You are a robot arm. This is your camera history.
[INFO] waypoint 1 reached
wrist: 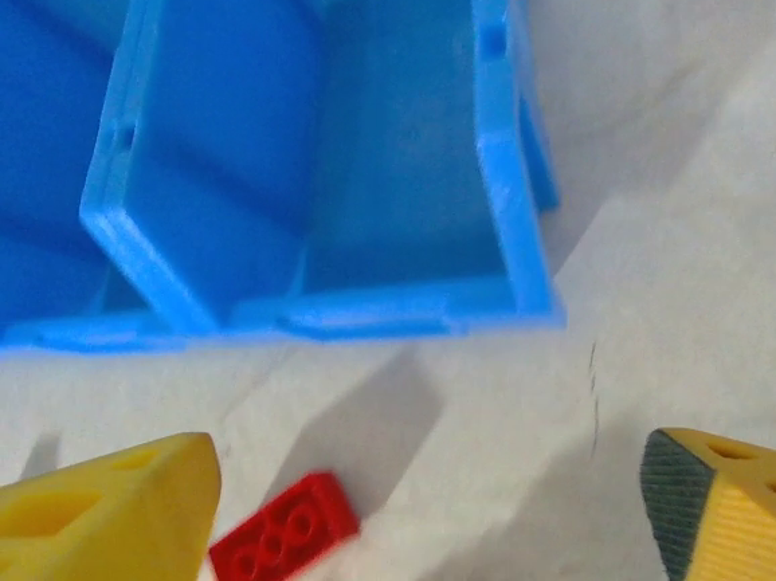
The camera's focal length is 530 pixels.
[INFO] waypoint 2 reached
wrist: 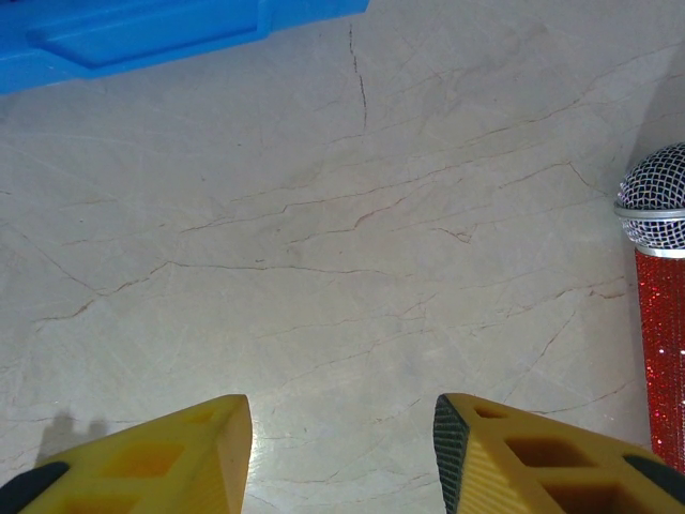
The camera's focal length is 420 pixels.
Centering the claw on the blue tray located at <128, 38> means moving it 0.07 metres to the left and 0.08 metres up.
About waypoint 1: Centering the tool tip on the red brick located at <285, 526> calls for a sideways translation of 0.06 metres to the left.
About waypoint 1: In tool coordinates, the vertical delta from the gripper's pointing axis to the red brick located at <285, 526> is 0.13 metres down.
